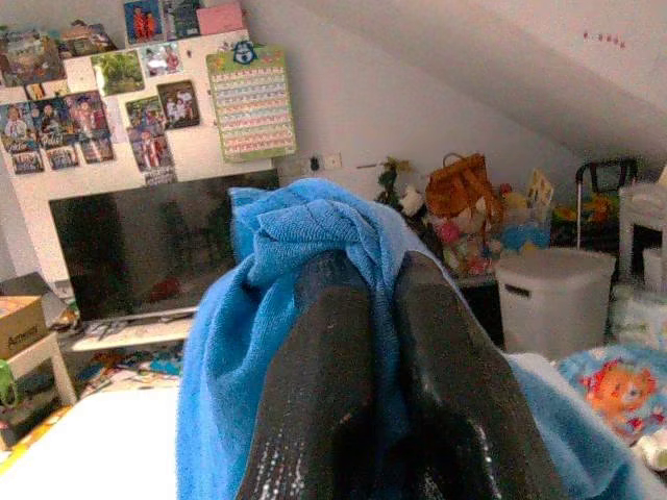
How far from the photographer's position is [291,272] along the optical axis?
99 millimetres

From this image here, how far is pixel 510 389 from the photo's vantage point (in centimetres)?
6.2

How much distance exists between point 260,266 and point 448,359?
0.053 m

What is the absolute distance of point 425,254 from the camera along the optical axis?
0.323ft

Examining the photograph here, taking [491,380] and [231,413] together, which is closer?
[491,380]

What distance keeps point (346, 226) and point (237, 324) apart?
0.034 meters

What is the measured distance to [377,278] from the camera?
0.285ft

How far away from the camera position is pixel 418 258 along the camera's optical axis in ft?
0.306

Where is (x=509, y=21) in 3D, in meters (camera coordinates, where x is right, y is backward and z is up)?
(0.506, -1.207, 0.643)

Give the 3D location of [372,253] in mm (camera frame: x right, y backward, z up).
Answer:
(8, -90, -2)

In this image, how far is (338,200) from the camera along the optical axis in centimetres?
11.2

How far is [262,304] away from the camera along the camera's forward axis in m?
0.098

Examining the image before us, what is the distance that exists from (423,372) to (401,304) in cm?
1.6

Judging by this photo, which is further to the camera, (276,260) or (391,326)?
(276,260)

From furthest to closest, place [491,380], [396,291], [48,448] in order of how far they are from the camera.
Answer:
[48,448], [396,291], [491,380]

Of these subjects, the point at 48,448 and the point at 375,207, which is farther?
the point at 48,448

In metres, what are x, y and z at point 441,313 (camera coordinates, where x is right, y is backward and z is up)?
(0.018, -0.071, -0.011)

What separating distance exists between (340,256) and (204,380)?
39mm

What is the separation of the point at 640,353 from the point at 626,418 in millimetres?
225

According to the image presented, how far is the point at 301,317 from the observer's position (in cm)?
7.3

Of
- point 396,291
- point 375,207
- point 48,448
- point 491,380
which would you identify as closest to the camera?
point 491,380

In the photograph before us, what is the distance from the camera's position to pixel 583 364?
1.280m

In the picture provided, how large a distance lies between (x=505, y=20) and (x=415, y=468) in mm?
1418
